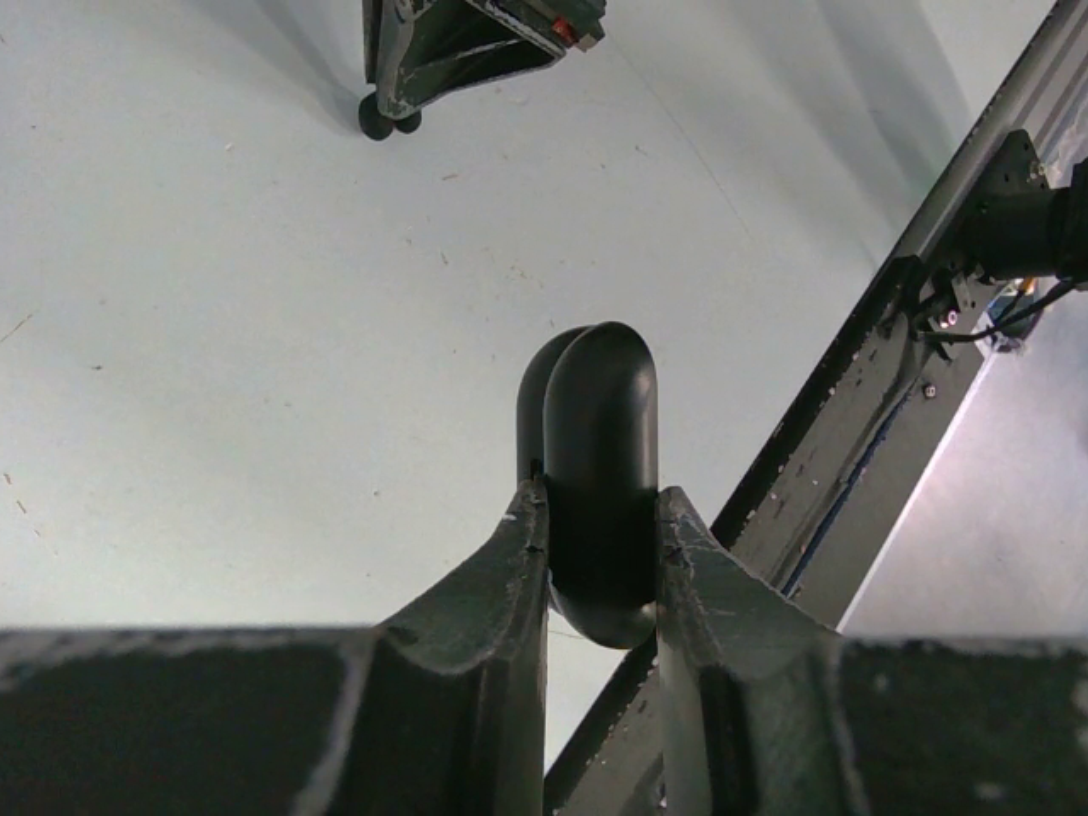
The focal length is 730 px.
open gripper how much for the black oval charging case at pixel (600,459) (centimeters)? About 2.1 cm across.
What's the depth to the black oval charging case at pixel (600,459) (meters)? Maybe 0.136 m.
